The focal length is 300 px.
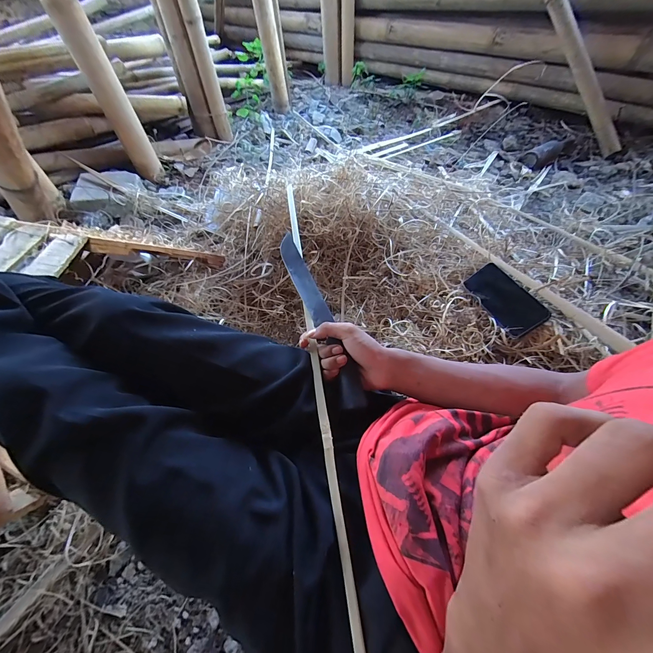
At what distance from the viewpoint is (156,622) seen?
483 millimetres

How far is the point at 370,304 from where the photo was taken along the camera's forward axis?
77.5cm

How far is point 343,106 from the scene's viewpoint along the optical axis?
67.19 inches

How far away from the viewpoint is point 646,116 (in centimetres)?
134.7

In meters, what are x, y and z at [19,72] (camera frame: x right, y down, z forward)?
(-1.052, -0.871, 1.028)

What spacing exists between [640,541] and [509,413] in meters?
0.334

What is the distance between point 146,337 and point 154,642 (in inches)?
19.62

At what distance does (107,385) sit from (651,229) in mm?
1488

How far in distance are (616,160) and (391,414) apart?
1.763m

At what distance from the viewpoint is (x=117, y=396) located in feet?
1.041

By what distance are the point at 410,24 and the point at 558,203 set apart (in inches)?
50.97

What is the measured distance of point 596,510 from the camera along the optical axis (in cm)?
8.8

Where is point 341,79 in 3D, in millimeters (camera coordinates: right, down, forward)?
(97, -1623, 1970)

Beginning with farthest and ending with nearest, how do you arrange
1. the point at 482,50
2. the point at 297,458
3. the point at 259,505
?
the point at 482,50 > the point at 297,458 > the point at 259,505

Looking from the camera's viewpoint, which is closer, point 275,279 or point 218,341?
point 218,341

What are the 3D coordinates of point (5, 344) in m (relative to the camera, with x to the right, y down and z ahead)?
(-0.346, 0.020, 0.324)

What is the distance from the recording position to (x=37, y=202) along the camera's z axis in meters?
0.794

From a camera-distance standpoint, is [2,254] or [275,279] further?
[275,279]

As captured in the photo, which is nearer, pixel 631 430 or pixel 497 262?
pixel 631 430

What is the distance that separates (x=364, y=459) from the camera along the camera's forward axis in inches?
12.72

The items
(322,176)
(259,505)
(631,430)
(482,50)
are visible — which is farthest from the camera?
(482,50)

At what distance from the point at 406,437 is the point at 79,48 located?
1.563 metres

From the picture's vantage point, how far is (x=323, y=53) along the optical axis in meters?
1.933
